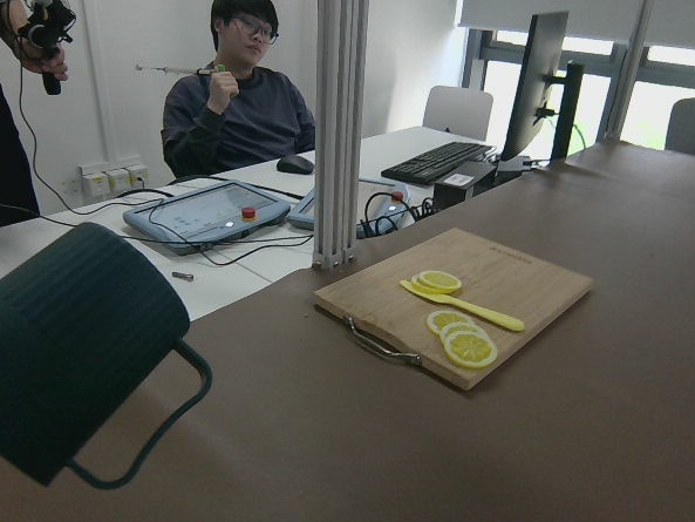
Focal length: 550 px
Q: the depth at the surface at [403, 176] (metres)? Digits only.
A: 1.464
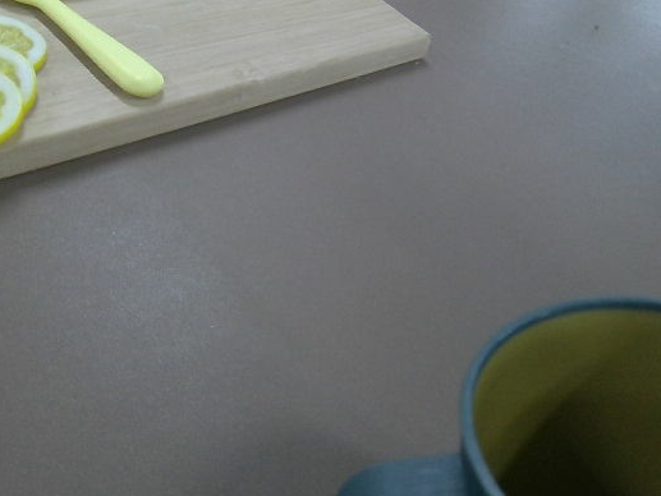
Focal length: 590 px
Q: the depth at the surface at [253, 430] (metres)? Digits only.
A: 0.204
